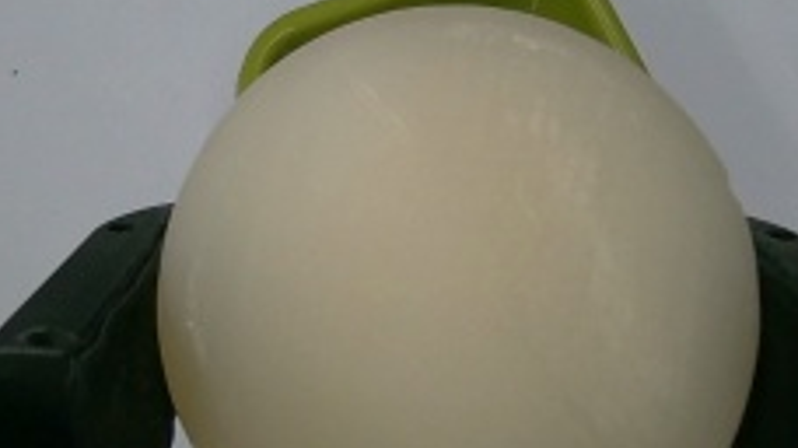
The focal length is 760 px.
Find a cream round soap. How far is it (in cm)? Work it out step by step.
Pixel: (460, 327)
Edges: (159, 308), (754, 308)
Size in pixels = 754 - 159 = 595 px
True size ≈ 6.0 cm
Distance from the camera = focal length × true size / size in pixels = 760 × 6.0 / 595 = 7.7 cm
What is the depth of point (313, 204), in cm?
7.2
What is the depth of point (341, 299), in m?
0.071
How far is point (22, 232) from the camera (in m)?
0.210
